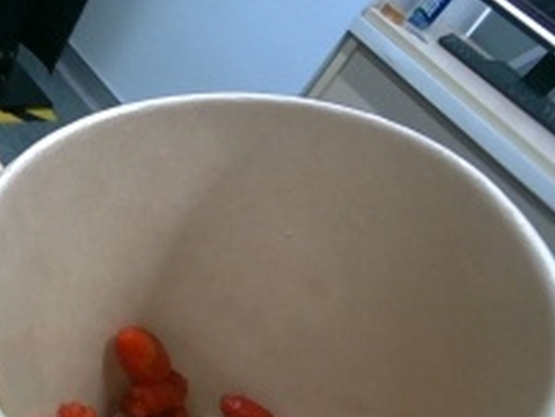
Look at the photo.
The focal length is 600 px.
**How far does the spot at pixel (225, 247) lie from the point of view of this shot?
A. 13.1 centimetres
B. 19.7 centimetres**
A

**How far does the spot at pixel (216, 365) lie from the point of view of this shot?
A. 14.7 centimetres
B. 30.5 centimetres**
A

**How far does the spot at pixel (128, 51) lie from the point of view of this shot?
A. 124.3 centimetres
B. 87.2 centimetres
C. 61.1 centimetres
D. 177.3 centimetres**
D

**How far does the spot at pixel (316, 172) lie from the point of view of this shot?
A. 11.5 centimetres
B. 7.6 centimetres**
A

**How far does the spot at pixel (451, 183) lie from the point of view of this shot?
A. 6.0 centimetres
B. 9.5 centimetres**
B

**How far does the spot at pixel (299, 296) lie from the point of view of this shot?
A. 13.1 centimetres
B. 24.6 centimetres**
A

